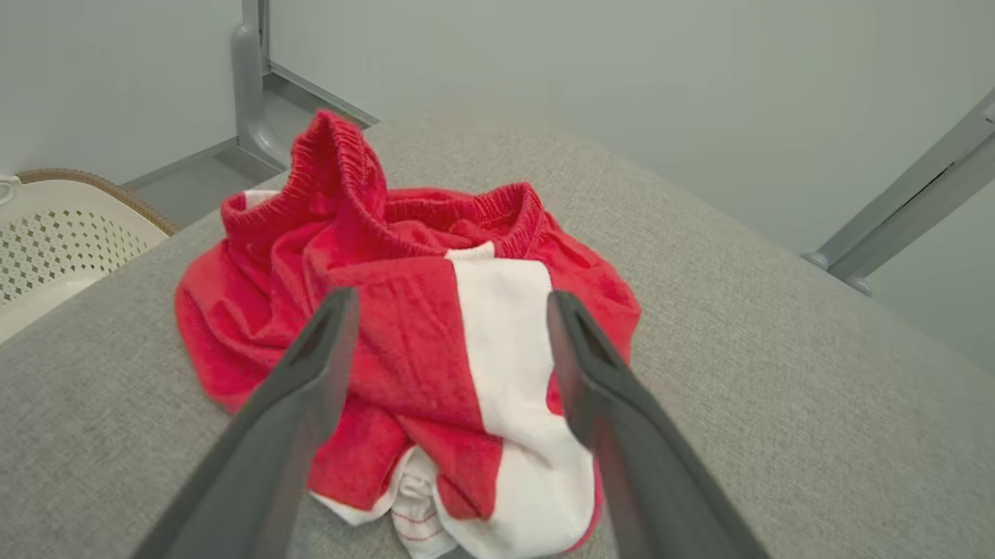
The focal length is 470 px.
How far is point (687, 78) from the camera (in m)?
0.592
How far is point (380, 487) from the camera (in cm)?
15.6
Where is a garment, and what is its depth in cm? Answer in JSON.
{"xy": [453, 453], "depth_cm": 14.8}
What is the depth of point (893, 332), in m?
0.315
